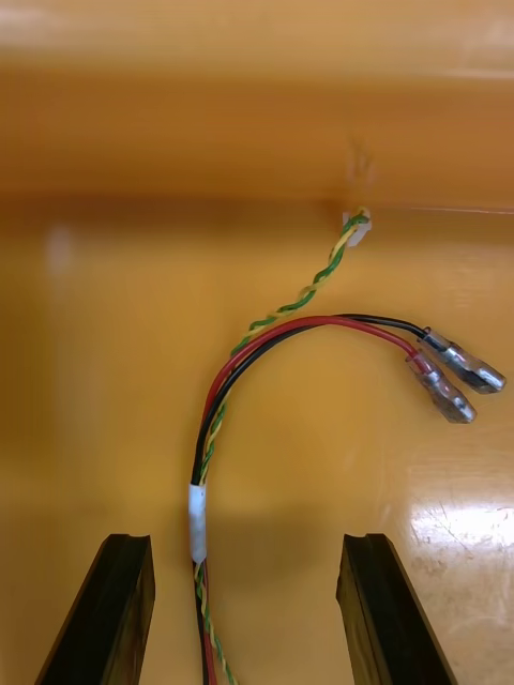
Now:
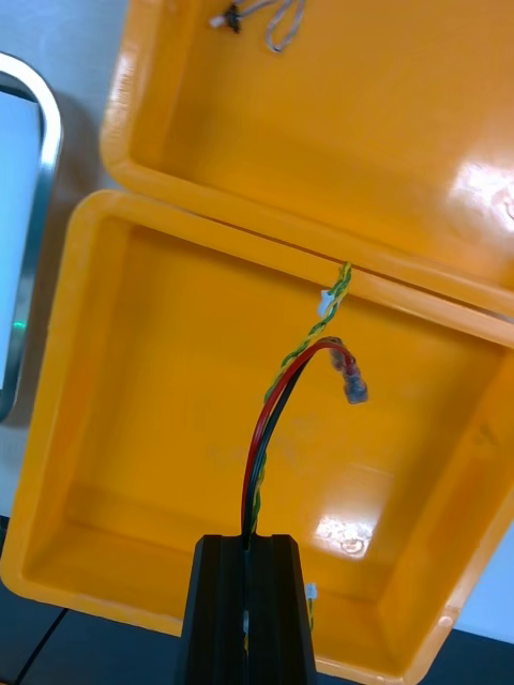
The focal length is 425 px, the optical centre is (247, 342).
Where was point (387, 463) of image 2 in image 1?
out of view
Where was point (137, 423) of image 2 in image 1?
out of view
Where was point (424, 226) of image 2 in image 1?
out of view
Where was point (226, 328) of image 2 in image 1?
[290, 420]
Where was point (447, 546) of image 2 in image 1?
out of view
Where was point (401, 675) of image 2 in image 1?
out of view
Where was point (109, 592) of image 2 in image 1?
out of view
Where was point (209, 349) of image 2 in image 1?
[257, 489]
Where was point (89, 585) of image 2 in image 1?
out of view
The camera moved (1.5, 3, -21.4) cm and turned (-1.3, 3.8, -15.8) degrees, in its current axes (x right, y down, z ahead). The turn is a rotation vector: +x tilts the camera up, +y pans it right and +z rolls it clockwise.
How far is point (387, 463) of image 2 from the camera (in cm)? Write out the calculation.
Same point in image 1: out of view, so can't triangulate
Depth ≈ 35.7 cm
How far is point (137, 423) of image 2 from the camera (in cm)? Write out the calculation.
Same point in image 1: out of view, so can't triangulate
Depth ≈ 34.4 cm
